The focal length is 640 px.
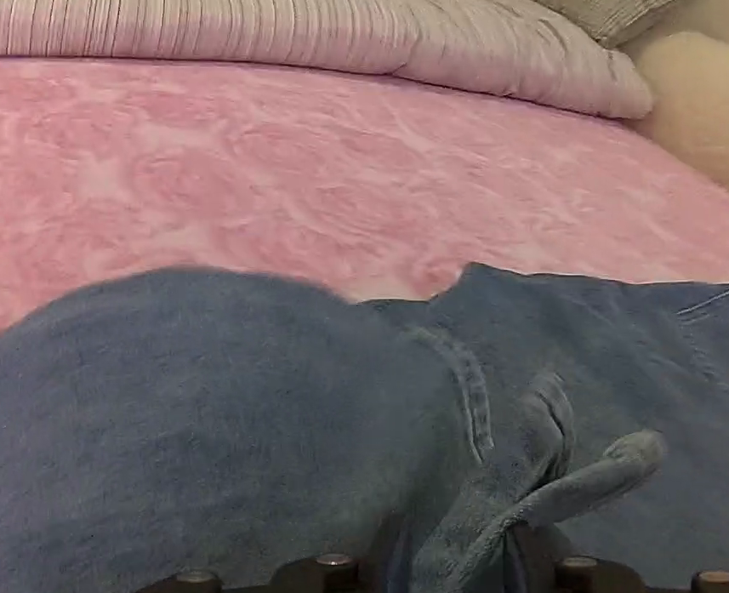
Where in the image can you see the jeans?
(175, 416)

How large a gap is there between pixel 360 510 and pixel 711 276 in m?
0.585

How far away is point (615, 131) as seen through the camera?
43.21 inches

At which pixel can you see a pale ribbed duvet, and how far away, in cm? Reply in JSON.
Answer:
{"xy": [133, 8], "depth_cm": 71.8}

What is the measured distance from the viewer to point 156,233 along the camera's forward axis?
403mm

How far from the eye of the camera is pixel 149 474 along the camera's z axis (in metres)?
0.147

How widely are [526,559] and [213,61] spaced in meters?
0.823

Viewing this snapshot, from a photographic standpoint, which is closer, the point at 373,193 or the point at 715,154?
the point at 373,193

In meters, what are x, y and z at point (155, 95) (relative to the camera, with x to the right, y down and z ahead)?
(-0.228, -0.217, 0.636)

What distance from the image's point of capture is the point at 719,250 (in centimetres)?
69.3

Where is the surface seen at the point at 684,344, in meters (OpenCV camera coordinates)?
(0.204, 0.028, 0.372)

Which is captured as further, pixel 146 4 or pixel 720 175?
pixel 720 175

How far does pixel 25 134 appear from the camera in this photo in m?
0.491

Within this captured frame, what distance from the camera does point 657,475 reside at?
274 millimetres

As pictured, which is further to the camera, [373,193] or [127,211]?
[373,193]

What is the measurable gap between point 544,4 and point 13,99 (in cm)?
106.3

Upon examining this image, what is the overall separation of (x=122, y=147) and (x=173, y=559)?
0.447 metres

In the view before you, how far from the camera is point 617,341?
35.5 cm

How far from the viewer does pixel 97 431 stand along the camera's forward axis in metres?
0.153
